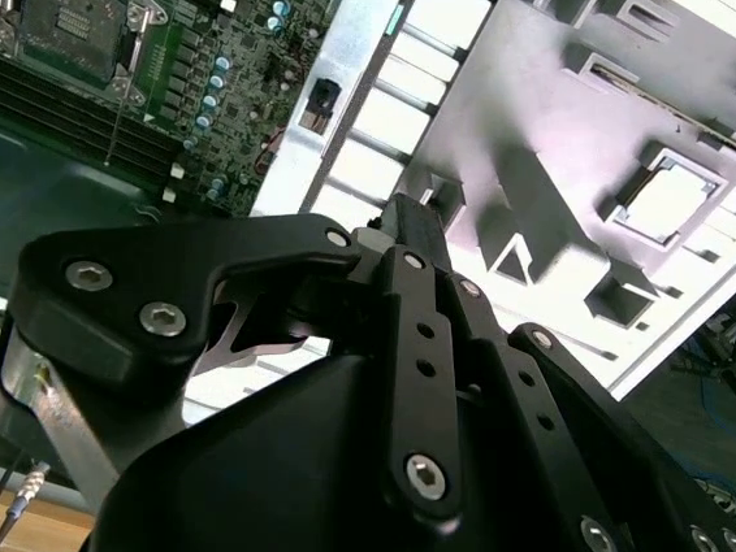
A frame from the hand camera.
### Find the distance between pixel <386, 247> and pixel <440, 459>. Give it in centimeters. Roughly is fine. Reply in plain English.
Roughly 7 centimetres.

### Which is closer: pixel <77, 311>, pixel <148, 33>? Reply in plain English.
I'd say pixel <77, 311>.

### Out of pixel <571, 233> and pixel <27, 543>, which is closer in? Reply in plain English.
Pixel <571, 233> sits closer.

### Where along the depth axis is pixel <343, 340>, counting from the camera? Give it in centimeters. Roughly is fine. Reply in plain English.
Approximately 11 centimetres.

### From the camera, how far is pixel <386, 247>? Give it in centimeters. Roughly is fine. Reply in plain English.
Approximately 14 centimetres.

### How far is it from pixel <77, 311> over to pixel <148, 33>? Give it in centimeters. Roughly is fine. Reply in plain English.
I get 30 centimetres.

